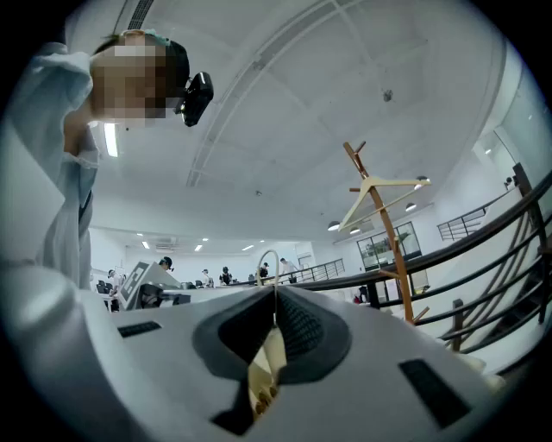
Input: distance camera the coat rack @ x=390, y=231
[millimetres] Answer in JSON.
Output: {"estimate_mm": 426}
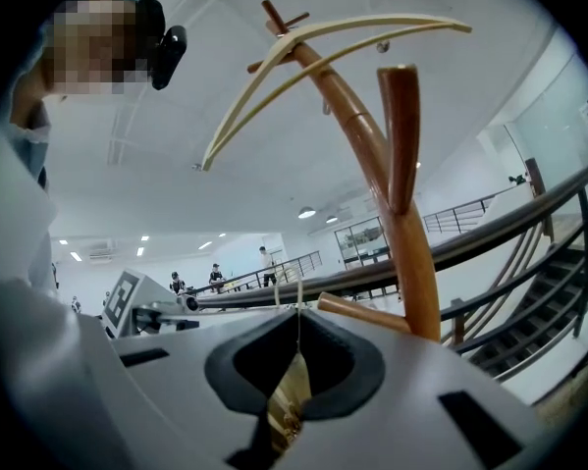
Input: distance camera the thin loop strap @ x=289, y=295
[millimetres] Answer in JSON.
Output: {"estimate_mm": 542}
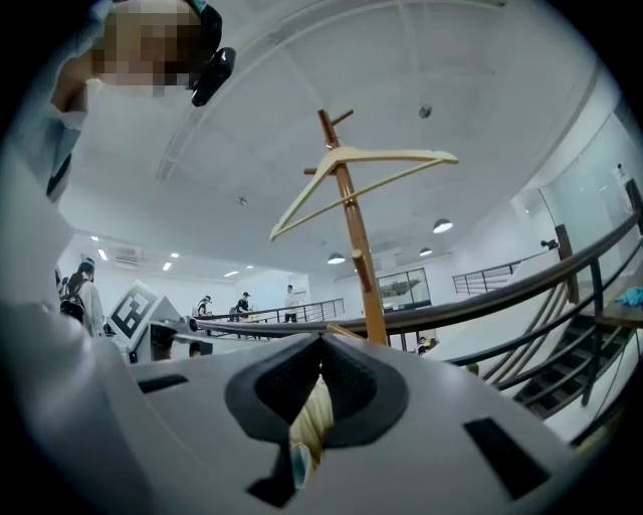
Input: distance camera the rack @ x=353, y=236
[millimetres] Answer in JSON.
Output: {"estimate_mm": 288}
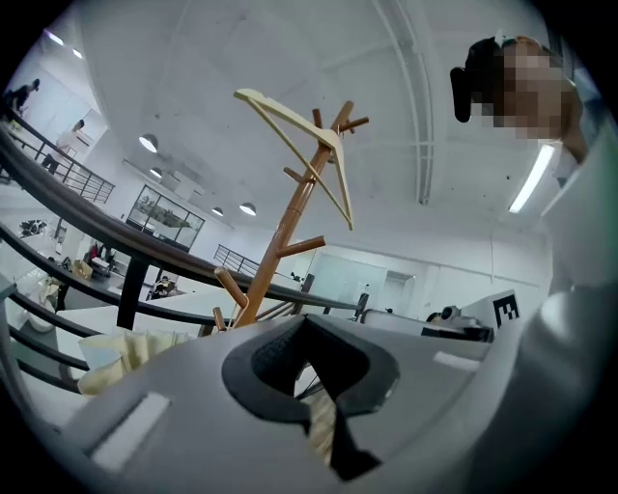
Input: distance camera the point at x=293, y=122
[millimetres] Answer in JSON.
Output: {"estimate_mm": 220}
